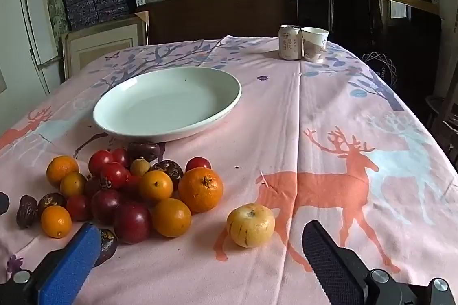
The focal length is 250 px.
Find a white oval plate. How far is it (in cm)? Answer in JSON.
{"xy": [175, 103], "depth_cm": 45.4}
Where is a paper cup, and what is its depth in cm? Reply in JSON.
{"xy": [315, 38], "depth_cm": 54.2}
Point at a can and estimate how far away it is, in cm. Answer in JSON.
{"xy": [290, 38], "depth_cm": 57.5}
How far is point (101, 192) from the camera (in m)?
0.25
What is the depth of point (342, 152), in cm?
30.2
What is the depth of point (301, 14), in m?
1.10
